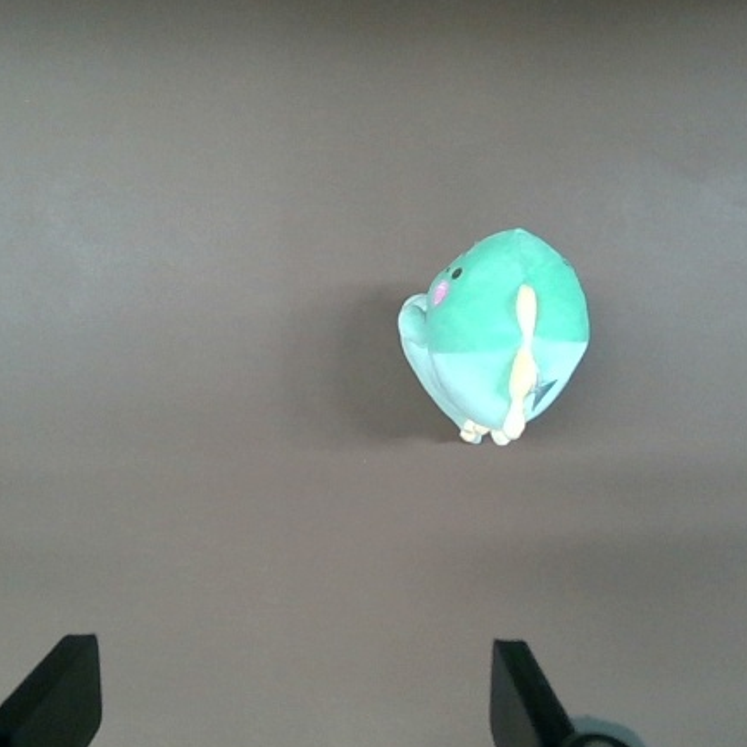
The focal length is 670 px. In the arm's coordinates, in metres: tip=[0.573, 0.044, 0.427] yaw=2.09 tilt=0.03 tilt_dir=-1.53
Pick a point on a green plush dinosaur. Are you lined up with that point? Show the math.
Green plush dinosaur: at (497, 333)
Where the gripper would land: (343, 431)
Offset right in the image: about 0.099 m
Offset up in the image: about 0.082 m
Image right, in the arm's axes = (cos(yaw), sin(yaw)) = (cos(2.09), sin(2.09)) = (-0.496, 0.868)
Image up, in the arm's axes = (-sin(yaw), cos(yaw)) = (-0.868, -0.496)
Move = offset right * image right + offset up * image up = 0.099 * (-0.496, 0.868) + 0.082 * (-0.868, -0.496) = (-0.120, 0.045) m
New position = tip + move = (0.573, 0.044) + (-0.120, 0.045) = (0.453, 0.089) m
Length of the move = sqrt((-0.120)^2 + 0.045^2) = 0.128 m
Lined up (within 0.02 m)? 0.128 >= 0.02, so no
